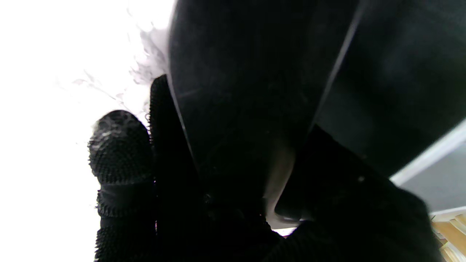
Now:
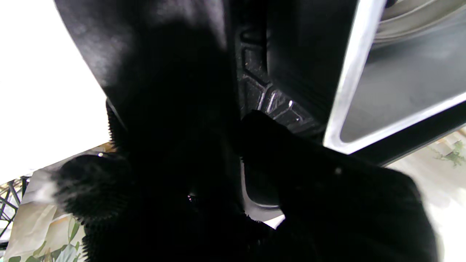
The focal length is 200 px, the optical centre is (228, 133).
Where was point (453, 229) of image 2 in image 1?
out of view
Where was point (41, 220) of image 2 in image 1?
out of view
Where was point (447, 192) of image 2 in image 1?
out of view
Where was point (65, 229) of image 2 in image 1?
out of view
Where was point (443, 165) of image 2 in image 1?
out of view
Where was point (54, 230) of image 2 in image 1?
out of view
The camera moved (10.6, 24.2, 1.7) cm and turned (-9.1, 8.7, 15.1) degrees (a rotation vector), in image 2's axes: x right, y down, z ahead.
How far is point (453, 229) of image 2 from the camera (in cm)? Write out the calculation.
Match in image 1: out of view, so can't triangulate
Depth ~ 52.1 cm
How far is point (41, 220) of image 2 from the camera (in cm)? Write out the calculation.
Match in image 1: out of view, so can't triangulate
Depth ~ 57.6 cm
